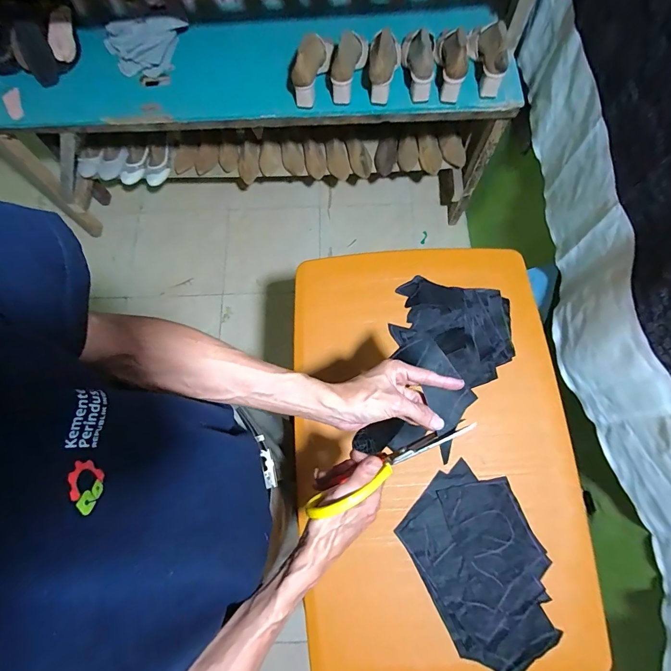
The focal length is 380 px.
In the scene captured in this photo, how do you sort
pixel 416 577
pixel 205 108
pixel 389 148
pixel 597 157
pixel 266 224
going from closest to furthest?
pixel 416 577
pixel 597 157
pixel 205 108
pixel 389 148
pixel 266 224

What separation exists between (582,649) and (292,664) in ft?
3.032

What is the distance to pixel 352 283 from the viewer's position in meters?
0.754

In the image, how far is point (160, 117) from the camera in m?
1.059

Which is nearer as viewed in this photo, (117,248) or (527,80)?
(527,80)

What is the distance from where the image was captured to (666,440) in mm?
609

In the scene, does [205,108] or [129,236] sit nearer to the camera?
[205,108]

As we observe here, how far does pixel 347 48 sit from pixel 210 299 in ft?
3.286

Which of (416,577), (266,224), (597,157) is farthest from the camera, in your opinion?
(266,224)

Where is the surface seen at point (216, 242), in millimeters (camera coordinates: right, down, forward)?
(-526, -413, 1659)

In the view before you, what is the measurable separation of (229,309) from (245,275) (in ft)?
0.542

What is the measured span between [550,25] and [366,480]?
1.201m

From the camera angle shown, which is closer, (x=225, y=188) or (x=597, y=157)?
(x=597, y=157)

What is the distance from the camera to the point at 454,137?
4.636 ft

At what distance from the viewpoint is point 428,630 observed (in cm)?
60.8

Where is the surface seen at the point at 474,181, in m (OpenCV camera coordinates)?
(0.505, -0.559, 1.362)

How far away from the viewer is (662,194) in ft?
1.924

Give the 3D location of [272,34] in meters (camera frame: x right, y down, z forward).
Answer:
(-0.191, -0.908, 1.135)

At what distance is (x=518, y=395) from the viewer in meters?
0.698

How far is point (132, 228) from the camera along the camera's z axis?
170.3 cm

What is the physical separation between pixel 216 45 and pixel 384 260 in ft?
3.074

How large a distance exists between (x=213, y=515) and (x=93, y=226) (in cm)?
173.8

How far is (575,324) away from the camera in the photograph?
2.502 ft
